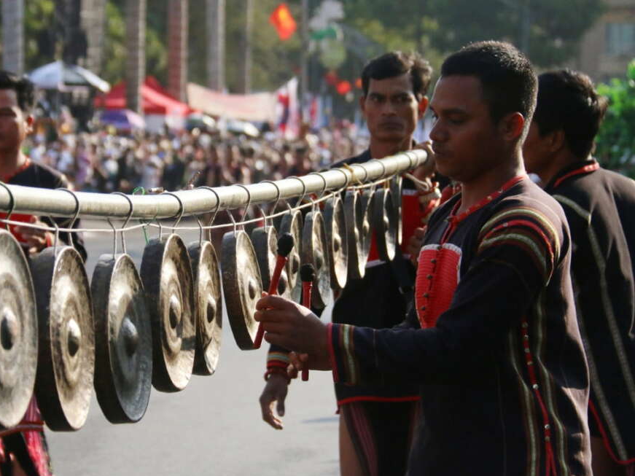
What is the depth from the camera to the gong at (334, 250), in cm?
868.0
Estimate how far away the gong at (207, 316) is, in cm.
655.6
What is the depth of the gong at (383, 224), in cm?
957.5
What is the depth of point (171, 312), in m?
6.059
